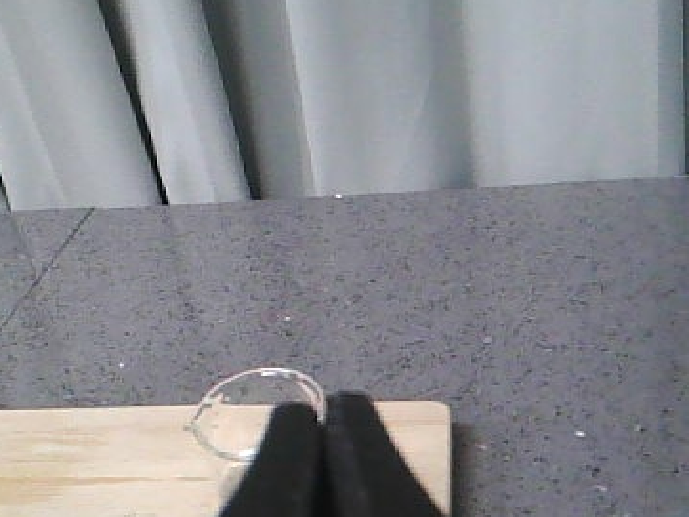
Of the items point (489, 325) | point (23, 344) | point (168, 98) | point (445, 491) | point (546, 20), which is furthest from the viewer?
point (168, 98)

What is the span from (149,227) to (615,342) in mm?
329

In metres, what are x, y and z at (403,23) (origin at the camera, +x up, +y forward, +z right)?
(0.151, 0.596, 0.038)

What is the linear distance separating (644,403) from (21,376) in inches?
12.82

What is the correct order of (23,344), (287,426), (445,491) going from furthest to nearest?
1. (23,344)
2. (445,491)
3. (287,426)

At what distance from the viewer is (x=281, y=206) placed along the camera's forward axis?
25.72 inches

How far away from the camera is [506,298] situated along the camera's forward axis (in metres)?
0.522

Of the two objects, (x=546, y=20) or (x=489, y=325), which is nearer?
(x=489, y=325)

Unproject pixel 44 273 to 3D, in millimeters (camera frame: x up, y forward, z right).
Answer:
(-10, 615, -197)

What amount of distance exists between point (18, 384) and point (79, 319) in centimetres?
6.2

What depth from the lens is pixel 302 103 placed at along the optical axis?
24.57 inches

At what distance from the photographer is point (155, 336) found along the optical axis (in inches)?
21.06

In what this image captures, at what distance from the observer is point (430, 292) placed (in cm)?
53.7

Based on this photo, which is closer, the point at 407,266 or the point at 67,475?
the point at 67,475

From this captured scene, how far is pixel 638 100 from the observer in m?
0.593

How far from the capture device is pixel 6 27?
2.004 feet

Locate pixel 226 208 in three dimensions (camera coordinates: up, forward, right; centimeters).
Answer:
(3.5, 66.1, -8.4)

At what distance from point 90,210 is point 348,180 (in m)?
0.194

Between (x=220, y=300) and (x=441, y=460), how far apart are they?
0.208m

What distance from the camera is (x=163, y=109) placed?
646 mm

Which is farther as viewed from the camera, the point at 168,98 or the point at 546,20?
the point at 168,98

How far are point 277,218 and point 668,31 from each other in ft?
0.907

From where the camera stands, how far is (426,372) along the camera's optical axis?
47.5 cm
